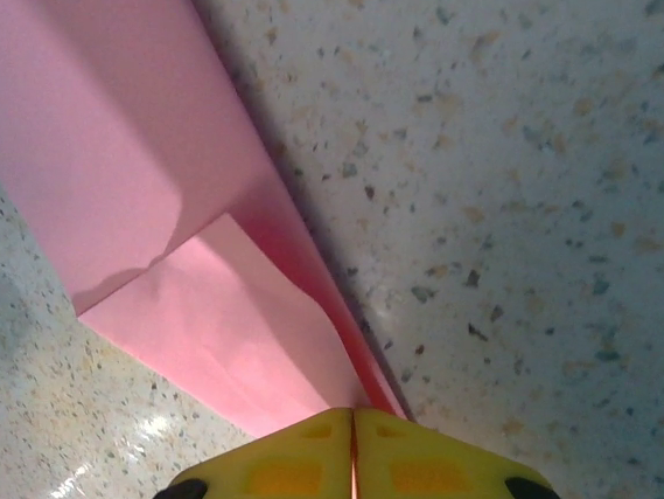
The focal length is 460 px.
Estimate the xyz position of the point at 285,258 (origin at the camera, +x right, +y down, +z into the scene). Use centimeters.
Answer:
(-0.9, 0.2, 9.4)

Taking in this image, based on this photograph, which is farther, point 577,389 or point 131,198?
point 131,198

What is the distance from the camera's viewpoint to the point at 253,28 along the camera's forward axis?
0.288 feet

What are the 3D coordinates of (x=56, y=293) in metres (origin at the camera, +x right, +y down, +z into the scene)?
(-0.090, 0.015, 0.151)

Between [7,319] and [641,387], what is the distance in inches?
7.91

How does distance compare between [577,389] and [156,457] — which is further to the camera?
[156,457]

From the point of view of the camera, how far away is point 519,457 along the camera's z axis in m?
0.084

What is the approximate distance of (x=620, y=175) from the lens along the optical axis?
6.4cm

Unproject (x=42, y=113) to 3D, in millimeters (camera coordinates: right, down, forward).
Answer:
(-79, -37, 127)

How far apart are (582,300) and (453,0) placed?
51 mm

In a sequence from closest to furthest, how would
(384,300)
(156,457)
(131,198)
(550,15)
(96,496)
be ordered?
(550,15), (384,300), (131,198), (156,457), (96,496)

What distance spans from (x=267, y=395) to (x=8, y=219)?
112 mm

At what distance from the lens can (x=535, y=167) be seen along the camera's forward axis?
7.0cm

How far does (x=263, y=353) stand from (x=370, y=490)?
4.8 centimetres

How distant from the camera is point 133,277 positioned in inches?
4.99

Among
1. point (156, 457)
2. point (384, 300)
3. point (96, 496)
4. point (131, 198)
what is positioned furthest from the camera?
point (96, 496)

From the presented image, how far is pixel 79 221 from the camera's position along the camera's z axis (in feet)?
0.433

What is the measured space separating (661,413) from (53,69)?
152mm

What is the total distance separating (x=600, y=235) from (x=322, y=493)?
55 millimetres

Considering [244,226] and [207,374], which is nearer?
[244,226]

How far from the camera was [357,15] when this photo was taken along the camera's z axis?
7.7 cm

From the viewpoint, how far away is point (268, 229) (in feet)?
0.308

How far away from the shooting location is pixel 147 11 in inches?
3.80
